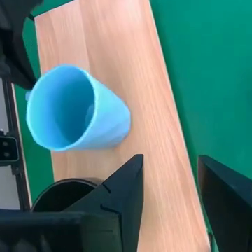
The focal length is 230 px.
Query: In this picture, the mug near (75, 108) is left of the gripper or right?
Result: left
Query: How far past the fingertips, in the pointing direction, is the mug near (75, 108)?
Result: ~0.190 m
